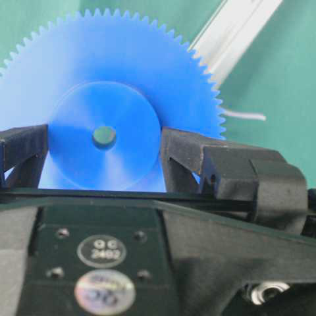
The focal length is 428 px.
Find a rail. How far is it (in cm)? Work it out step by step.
Position in the image: (234, 30)
Opposite edges: (213, 17), (250, 44)
Size in the image = sqrt((250 - 213)**2 + (44 - 17)**2) = 46 px
Physical size ~ 3.3 cm
Depth = focal length * physical size / size in the image = 428 * 3.3 / 46 = 30.7 cm
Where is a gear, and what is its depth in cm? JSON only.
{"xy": [105, 86], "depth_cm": 17.4}
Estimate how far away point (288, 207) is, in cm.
11.5
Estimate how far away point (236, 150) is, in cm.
13.3
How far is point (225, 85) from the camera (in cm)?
31.3
